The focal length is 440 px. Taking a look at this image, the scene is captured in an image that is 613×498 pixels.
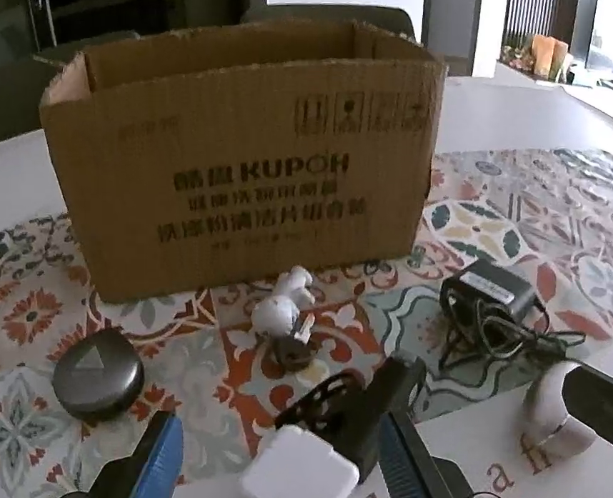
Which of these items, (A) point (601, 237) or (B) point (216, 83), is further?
(A) point (601, 237)

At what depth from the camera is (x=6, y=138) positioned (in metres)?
0.60

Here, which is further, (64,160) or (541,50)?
(541,50)

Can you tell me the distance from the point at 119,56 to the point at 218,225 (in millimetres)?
176

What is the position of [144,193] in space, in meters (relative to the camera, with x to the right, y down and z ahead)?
(-0.092, -0.034, 0.239)

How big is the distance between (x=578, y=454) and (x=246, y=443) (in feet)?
0.61

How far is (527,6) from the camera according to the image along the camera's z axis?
2306 millimetres

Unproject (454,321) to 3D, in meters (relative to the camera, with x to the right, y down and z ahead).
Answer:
(0.095, 0.045, 0.269)

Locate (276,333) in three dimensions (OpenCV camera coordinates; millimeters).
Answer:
(-17, 49, 253)

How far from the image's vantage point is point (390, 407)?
0.660 feet

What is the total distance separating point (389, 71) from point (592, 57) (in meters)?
3.48

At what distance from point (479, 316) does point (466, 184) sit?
22.0 cm

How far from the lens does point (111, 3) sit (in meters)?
1.38

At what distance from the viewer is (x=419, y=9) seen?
4.858 feet

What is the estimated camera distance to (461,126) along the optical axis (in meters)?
0.56

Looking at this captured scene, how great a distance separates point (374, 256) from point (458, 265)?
70mm

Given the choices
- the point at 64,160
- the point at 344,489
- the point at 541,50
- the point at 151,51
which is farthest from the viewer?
the point at 541,50

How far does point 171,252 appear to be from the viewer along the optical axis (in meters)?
0.27

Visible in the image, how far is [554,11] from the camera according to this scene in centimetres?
235.5

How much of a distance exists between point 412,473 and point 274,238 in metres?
0.21

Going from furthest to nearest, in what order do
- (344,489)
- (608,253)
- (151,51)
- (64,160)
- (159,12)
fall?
(159,12) → (608,253) → (151,51) → (64,160) → (344,489)

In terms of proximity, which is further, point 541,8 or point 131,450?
point 541,8

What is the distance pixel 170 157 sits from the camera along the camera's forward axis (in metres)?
0.23
